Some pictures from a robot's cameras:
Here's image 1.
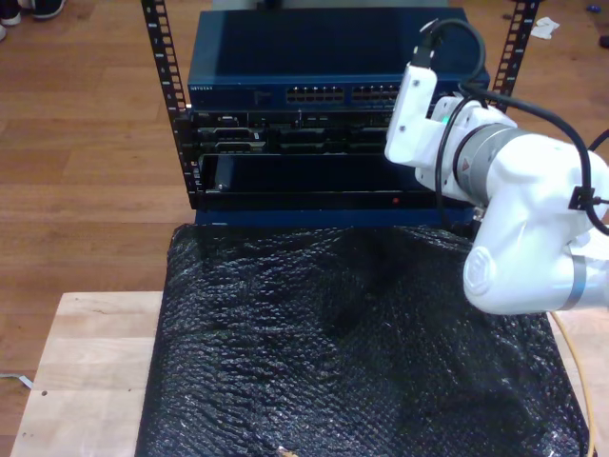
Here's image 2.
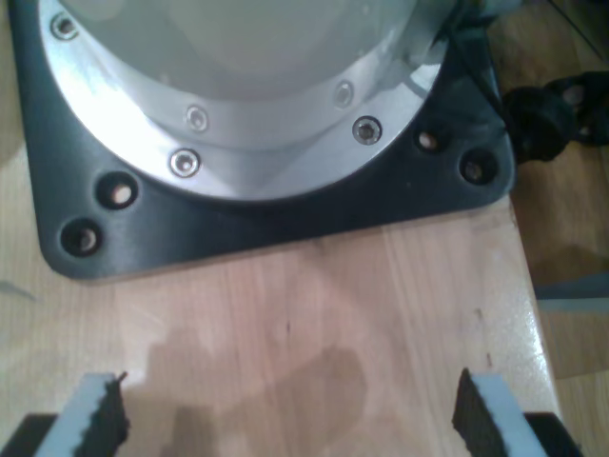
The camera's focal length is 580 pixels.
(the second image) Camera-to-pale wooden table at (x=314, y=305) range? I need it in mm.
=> 179 mm
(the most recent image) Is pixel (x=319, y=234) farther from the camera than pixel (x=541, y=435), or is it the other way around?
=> pixel (x=319, y=234)
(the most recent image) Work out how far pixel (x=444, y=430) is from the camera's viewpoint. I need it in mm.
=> 176 mm
